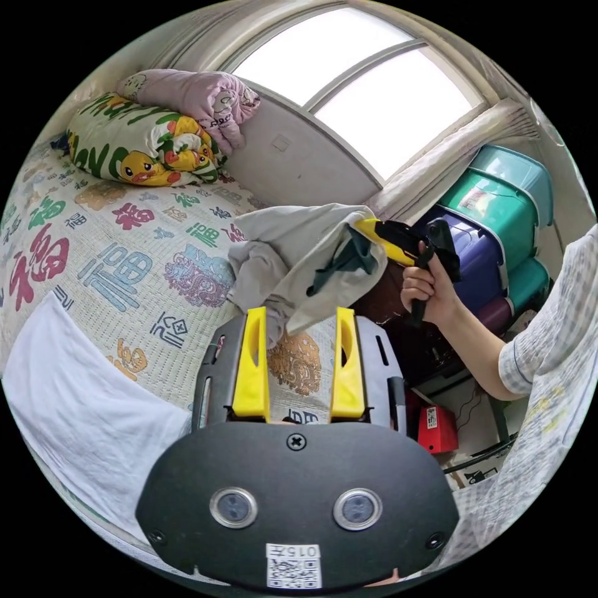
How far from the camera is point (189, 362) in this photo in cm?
34.2

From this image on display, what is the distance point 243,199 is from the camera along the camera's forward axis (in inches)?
42.04

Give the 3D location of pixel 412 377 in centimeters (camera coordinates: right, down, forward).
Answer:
(90.7, 58.6, 119.3)

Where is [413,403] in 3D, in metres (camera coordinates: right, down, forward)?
(0.840, 0.740, 1.036)

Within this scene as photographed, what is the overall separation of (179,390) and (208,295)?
0.930 feet

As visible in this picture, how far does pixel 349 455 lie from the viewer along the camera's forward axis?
42 millimetres

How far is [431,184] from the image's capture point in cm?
83.9

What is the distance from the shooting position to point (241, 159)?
1.039 meters

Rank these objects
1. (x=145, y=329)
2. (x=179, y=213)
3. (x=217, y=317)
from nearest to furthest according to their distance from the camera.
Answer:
(x=145, y=329)
(x=217, y=317)
(x=179, y=213)

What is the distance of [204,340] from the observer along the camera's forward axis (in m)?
0.399

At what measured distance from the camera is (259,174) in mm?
1122

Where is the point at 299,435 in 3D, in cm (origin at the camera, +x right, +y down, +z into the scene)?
(-0.1, 4.3, 4.9)

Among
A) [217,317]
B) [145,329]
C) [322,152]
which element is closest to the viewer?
[145,329]

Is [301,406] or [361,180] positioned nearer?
[301,406]

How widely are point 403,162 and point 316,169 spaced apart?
2.704 ft

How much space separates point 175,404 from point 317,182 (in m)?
1.489

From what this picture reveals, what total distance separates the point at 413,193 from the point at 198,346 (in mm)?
1444

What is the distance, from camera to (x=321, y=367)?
61.0cm

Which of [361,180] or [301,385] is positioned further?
[361,180]

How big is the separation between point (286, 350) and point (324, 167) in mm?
1299

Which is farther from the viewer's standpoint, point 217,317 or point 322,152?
point 322,152

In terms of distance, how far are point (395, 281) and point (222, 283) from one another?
92.7cm

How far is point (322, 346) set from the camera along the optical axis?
689 millimetres
